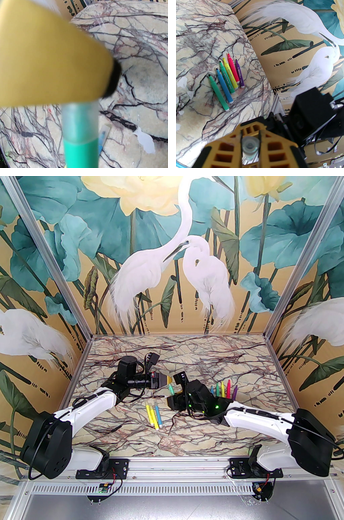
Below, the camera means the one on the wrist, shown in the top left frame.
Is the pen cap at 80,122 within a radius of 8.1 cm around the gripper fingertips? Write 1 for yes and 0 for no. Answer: 1
